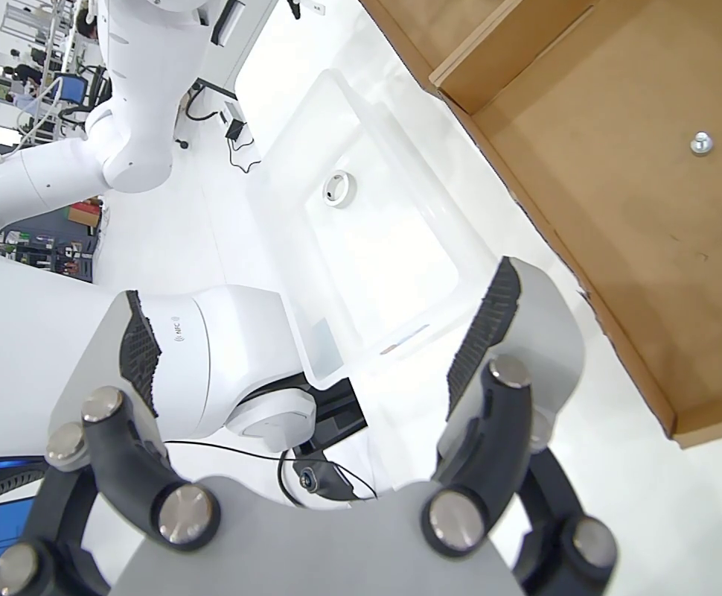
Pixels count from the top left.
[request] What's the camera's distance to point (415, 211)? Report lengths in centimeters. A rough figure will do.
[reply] 41
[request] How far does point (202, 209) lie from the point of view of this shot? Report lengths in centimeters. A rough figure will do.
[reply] 232
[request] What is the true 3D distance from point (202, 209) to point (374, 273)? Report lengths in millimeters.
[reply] 2258
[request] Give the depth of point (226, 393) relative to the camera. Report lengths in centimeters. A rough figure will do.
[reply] 48
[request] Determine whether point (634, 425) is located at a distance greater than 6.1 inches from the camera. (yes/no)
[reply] yes
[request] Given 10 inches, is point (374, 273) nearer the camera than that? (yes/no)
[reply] no
